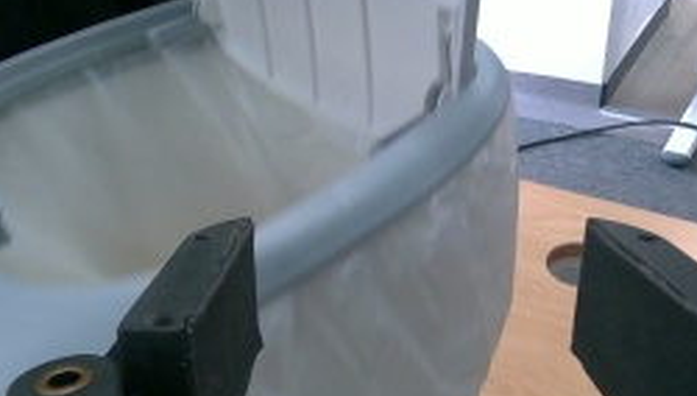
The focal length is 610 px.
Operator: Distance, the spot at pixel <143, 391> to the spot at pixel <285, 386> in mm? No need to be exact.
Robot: Around 68 millimetres, point to point.
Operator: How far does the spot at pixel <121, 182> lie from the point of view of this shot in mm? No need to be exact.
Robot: Around 277 millimetres.
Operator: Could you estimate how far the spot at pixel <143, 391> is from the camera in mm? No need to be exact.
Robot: Its depth is about 70 millimetres.
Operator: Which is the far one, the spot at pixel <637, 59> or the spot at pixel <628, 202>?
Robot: The spot at pixel <637, 59> sits farther back.
